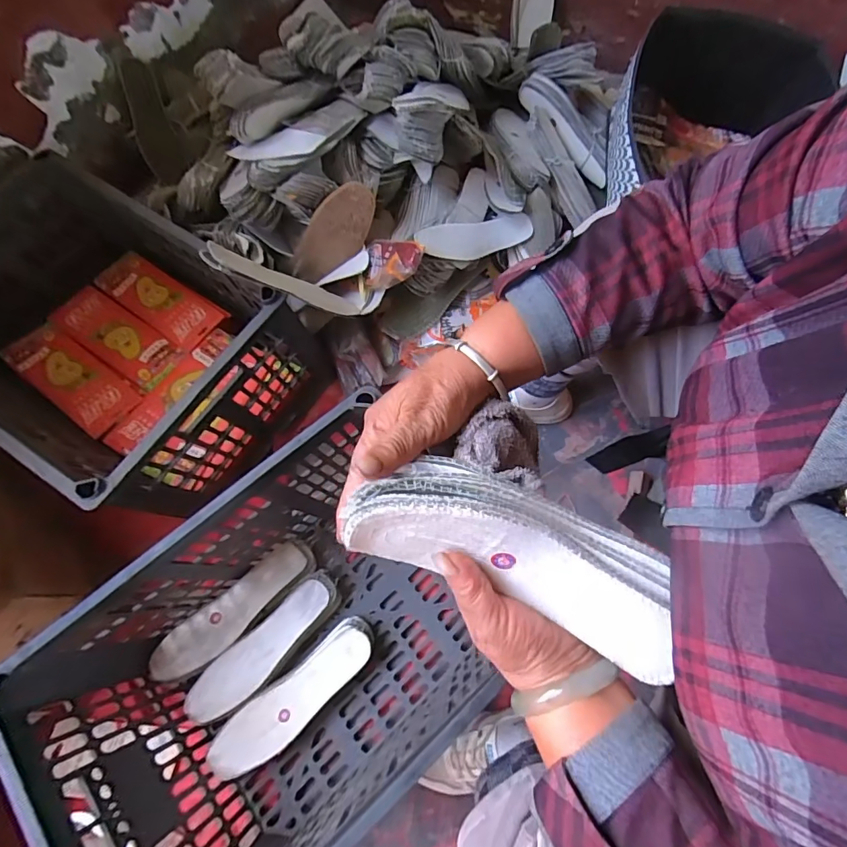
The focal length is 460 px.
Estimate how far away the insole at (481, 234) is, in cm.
72.5
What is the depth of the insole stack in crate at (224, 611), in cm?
67.2
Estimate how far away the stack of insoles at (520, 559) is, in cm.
28.3
